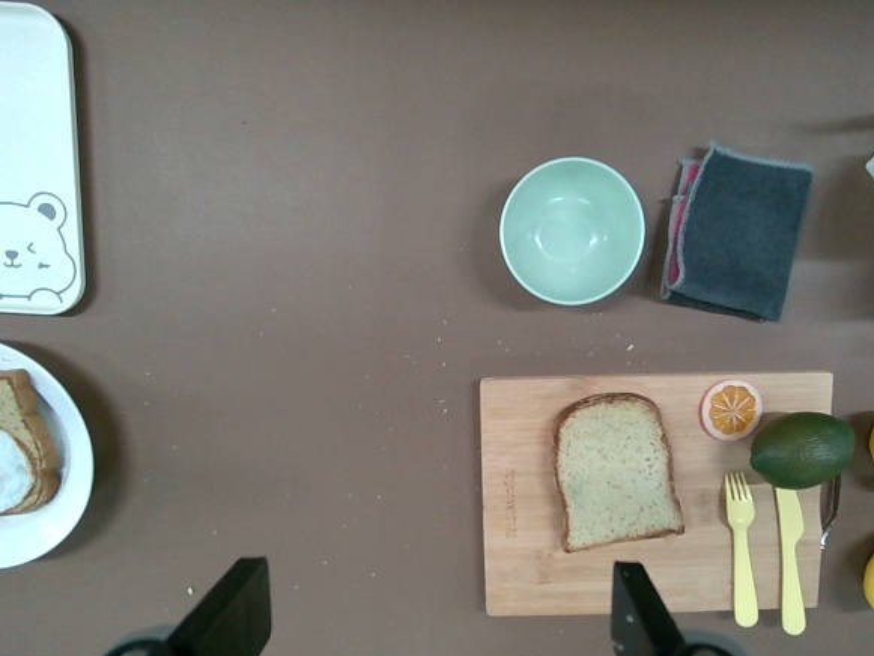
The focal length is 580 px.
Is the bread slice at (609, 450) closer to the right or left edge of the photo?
Right.
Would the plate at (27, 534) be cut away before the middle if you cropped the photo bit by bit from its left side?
Yes.
